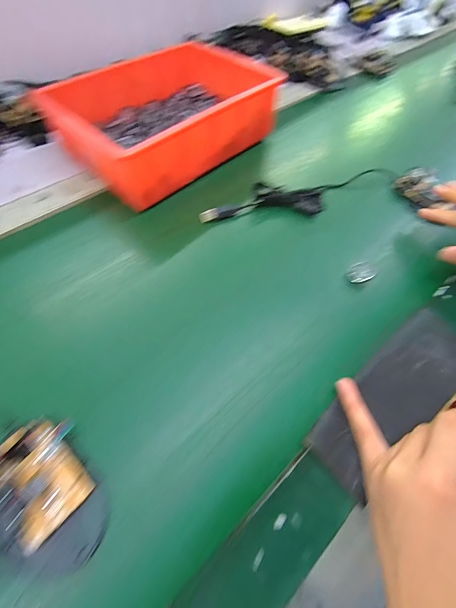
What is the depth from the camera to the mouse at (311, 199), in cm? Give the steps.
Edge pixels: (199, 218), (454, 204)
True size across the view ≈ 35.6 cm
Apparent size = sqrt((454 - 199)^2 + (218 - 204)^2) = 255 px
Focal length ≈ 290 px
Depth = focal length * true size / apparent size = 290 * 35.6 / 255 = 40.5 cm
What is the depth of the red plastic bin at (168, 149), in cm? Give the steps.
Edge pixels: (85, 167), (263, 63)
True size across the view ≈ 30.3 cm
Apparent size = sqrt((263 - 85)^2 + (167 - 63)^2) = 206 px
Depth = focal length * true size / apparent size = 290 * 30.3 / 206 = 42.7 cm
